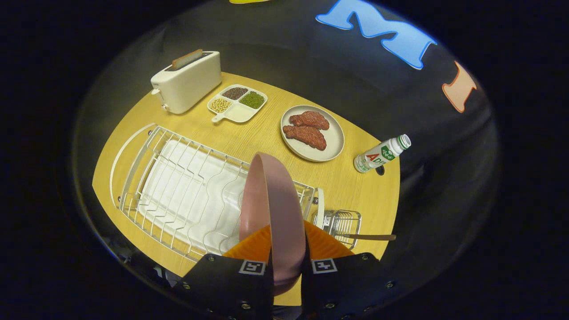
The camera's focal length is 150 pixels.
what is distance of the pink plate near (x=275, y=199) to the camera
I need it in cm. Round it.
Approx. 10 centimetres
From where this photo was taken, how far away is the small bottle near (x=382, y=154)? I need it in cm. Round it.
Approx. 32 centimetres
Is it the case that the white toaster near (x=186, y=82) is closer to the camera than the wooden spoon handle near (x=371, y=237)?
No
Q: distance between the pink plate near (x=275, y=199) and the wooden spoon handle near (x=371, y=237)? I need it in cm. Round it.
Approx. 23 centimetres
